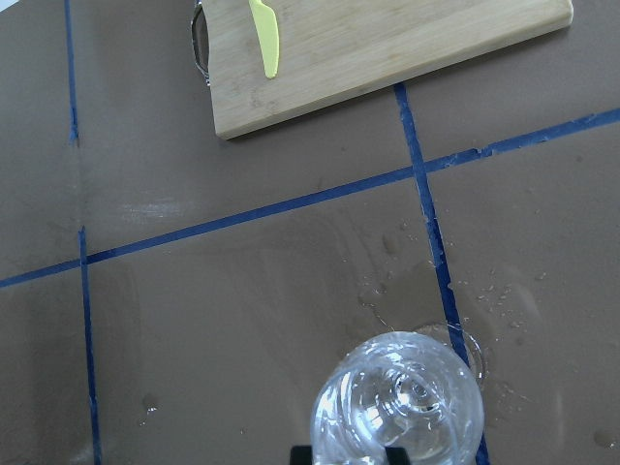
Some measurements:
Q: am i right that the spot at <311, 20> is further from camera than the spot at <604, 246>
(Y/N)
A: Y
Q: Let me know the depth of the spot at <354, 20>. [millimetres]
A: 415
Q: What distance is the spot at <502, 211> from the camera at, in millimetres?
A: 362
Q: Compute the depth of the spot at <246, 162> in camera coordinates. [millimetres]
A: 462
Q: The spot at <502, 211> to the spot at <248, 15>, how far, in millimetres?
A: 317
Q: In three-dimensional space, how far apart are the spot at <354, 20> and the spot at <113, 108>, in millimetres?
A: 311
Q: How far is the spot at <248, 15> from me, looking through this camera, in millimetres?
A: 461
